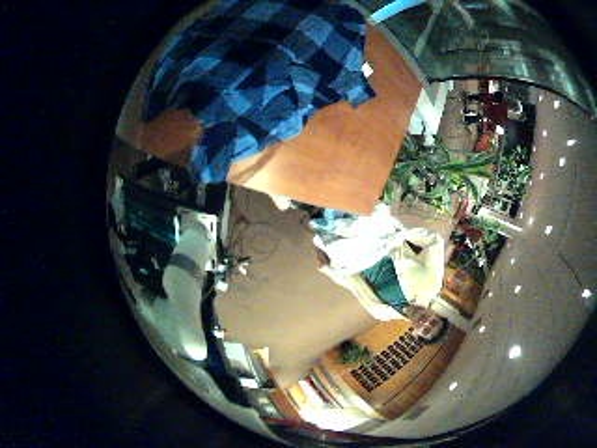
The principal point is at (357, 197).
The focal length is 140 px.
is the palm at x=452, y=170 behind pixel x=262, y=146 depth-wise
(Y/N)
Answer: Y
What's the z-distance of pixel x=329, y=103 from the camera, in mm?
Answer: The depth is 283 millimetres.
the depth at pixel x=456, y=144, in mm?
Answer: Around 2811 millimetres.
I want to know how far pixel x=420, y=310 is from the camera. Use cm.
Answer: It's roughly 57.4 centimetres from the lens.
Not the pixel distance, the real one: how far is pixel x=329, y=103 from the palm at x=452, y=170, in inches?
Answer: Around 17.3 inches, point to point.
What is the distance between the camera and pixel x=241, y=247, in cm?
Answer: Pixel x=241, y=247 sits about 87.8 centimetres away.
